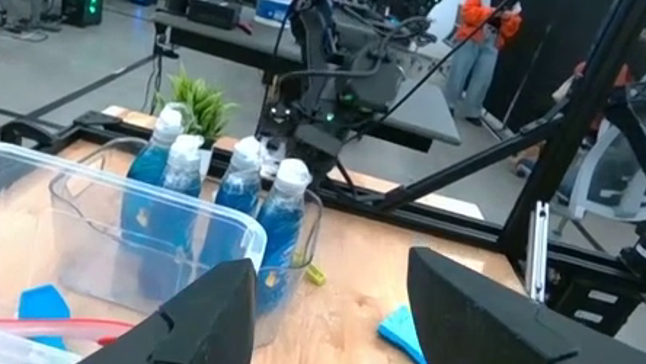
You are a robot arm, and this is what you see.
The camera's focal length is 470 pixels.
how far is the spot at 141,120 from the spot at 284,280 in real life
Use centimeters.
About 50.2 centimeters

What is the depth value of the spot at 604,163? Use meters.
About 2.349 meters

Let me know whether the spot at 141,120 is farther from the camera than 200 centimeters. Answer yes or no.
No

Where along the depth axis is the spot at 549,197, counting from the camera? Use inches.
About 29.7 inches

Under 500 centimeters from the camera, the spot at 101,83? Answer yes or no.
Yes

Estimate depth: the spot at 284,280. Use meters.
About 0.487 meters

